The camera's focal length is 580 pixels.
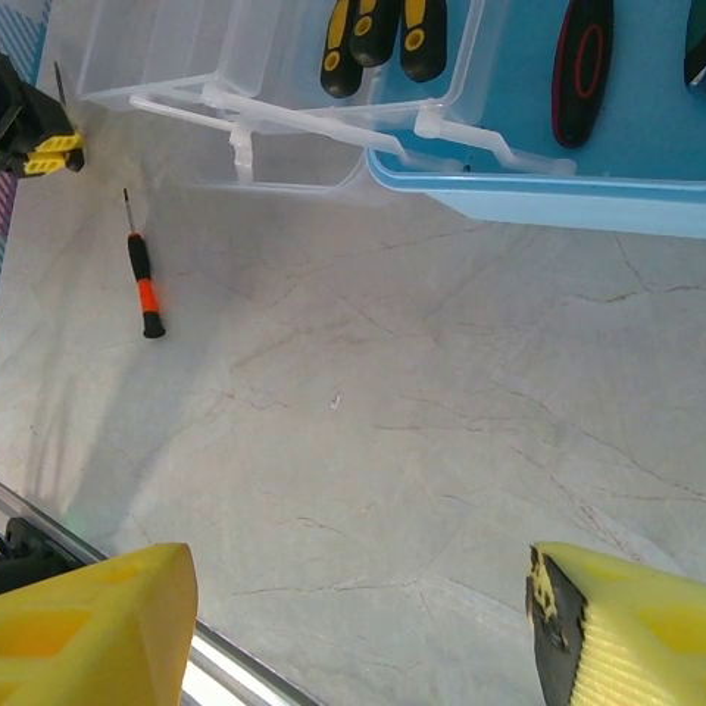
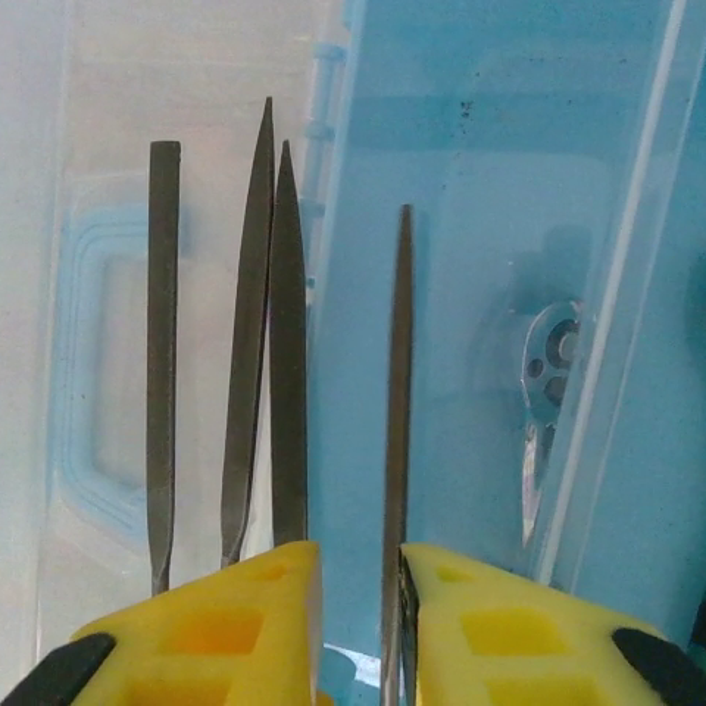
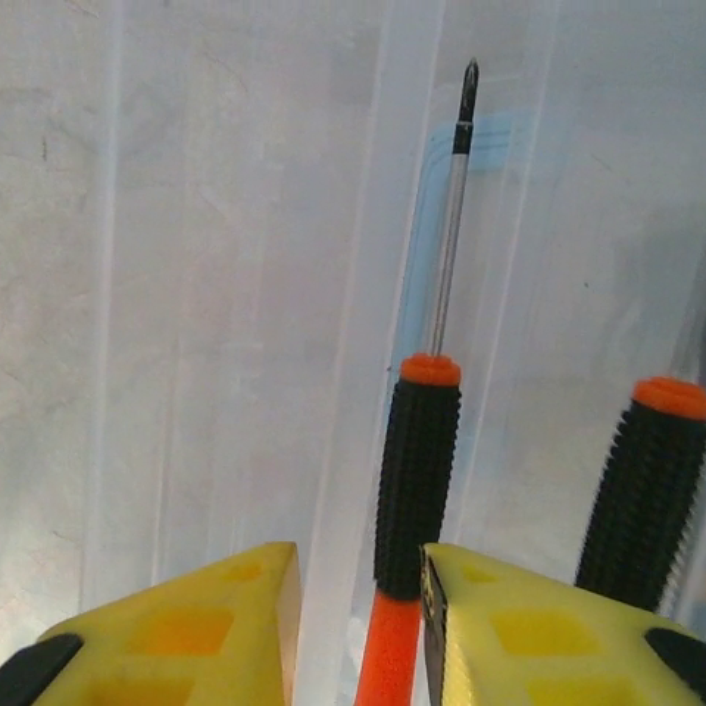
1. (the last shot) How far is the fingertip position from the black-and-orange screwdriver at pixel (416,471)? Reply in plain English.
Close to 0.9 inches.
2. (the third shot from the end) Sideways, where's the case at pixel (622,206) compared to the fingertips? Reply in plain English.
Something like 3.5 inches right.
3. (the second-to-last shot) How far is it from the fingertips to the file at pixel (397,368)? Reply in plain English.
4.0 inches in a straight line.
